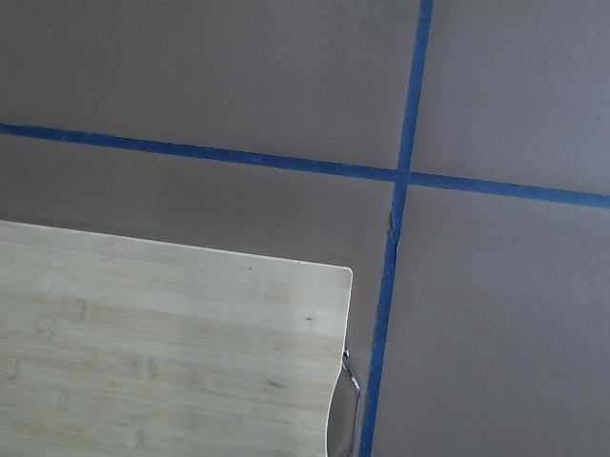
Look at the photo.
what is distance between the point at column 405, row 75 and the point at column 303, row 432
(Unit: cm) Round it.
I get 30 cm.
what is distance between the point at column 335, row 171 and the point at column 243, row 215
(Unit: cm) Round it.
I get 9 cm.
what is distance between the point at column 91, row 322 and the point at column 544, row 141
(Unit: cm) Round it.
I get 40 cm.
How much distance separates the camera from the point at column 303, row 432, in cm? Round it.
Close to 35 cm.
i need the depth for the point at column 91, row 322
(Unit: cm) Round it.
36 cm or so.
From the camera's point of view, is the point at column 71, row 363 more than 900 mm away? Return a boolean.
false
